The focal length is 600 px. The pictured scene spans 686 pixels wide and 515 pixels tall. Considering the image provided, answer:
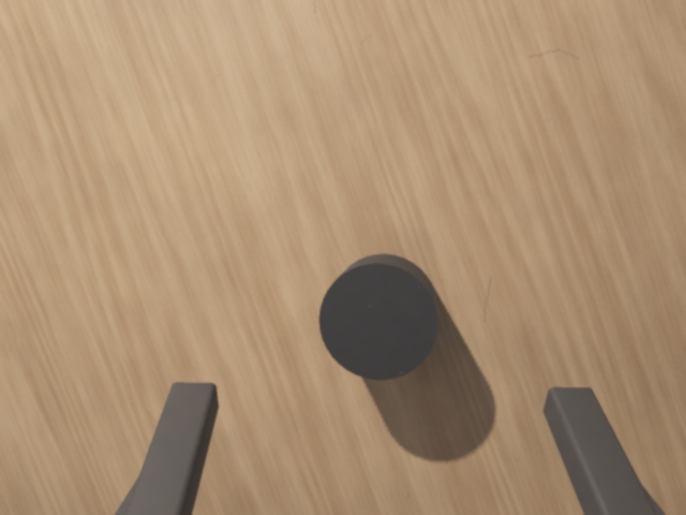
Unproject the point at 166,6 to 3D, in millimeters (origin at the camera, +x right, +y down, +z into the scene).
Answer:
(-62, -88, 210)

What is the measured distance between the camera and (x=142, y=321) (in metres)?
0.23

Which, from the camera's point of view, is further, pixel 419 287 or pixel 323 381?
pixel 323 381

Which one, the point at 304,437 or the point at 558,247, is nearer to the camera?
the point at 558,247

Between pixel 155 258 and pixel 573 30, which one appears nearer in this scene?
pixel 573 30

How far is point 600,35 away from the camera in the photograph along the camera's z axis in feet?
0.62

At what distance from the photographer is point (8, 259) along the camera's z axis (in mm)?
233

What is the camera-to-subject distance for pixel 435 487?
0.717 feet

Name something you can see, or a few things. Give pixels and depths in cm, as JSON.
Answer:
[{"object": "cap", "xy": [379, 318], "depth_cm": 18.9}]

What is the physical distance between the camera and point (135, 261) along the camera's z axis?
0.23m

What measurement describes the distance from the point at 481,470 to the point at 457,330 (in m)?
0.05

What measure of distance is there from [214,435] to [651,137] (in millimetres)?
186

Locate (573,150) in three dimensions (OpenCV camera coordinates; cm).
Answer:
(7.6, -3.5, 19.5)

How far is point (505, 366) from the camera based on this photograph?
0.21m

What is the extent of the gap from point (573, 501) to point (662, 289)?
0.08 meters

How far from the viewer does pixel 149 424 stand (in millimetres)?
233

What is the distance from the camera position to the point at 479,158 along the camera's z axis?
0.20 meters

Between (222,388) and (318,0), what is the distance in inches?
5.66
